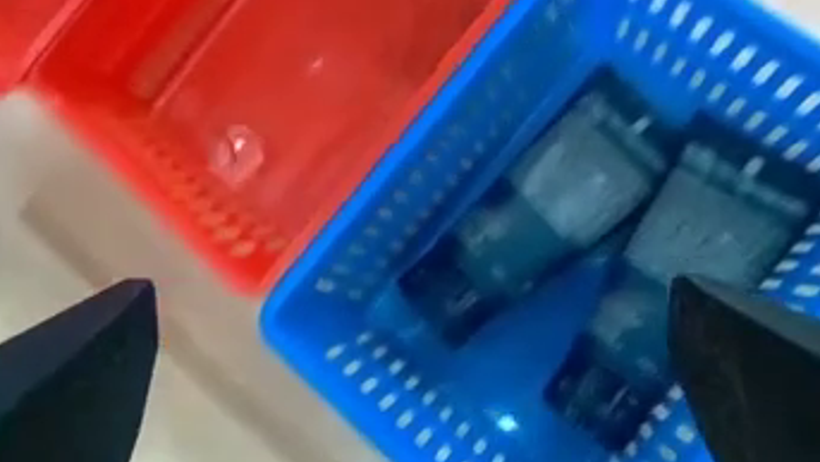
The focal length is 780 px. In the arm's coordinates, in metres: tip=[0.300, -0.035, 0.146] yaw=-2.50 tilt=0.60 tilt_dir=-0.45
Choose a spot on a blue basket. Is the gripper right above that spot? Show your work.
Blue basket: at (625, 312)
Where the gripper would land: (531, 321)
Error right in the image ≈ 0.029 m
Error up in the image ≈ 0.002 m
Image right, in the arm's axes = (cos(yaw), sin(yaw)) = (cos(-2.50), sin(-2.50)) = (-0.801, -0.598)
Image up, in the arm's axes = (-sin(yaw), cos(yaw)) = (0.598, -0.801)
Move = error right × image right + error up × image up = 0.029 × (-0.801, -0.598) + 0.002 × (0.598, -0.801) = (-0.022, -0.019) m
New position = tip + move = (0.300, -0.035) + (-0.022, -0.019) = (0.278, -0.054) m
Length of the move = √((-0.022)² + (-0.019)²) = 0.029 m
Lined up (within 0.02 m)? 0.029 ≥ 0.02, so no
